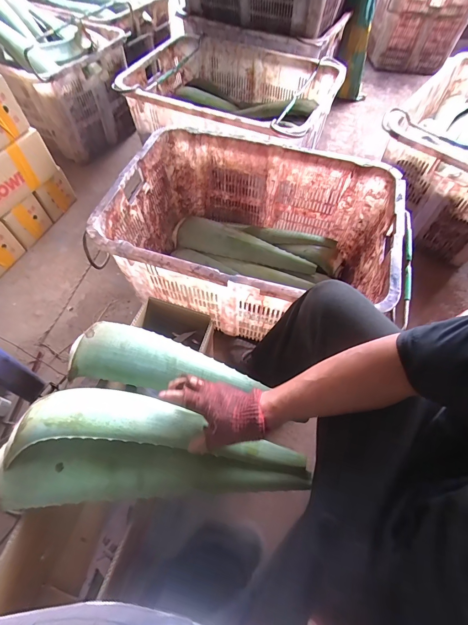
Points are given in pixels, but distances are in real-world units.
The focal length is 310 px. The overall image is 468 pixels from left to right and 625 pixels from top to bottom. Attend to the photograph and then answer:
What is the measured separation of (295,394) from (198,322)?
1.027 ft

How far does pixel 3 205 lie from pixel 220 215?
703 millimetres

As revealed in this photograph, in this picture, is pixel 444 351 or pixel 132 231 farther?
pixel 132 231

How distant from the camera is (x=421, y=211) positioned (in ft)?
3.507

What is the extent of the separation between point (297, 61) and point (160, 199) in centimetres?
87.0

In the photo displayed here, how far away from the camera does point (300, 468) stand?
0.518m

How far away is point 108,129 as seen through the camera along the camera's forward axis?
1434 millimetres

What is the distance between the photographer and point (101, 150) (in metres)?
1.458

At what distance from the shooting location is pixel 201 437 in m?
0.481

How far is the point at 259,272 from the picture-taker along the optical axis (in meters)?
0.989

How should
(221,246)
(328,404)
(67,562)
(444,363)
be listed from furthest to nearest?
(221,246) > (67,562) > (328,404) > (444,363)

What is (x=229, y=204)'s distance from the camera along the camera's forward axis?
108.7cm

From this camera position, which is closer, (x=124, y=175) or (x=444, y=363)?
(x=444, y=363)

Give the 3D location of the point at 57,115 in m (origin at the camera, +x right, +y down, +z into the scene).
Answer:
(-0.695, -0.776, 1.235)

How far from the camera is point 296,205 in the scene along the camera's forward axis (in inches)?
39.86

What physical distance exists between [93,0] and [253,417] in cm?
218.5

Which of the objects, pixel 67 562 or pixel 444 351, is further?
pixel 67 562

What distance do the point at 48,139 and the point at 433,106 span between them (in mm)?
1617

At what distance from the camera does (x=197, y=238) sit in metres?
1.033

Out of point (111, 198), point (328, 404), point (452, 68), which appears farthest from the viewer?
point (452, 68)

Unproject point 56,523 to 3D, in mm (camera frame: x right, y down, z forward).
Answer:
(-340, 405, 602)

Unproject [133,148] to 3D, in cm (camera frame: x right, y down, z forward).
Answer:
(-49.4, -80.3, 153.7)

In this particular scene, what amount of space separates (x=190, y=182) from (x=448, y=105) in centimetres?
120.9
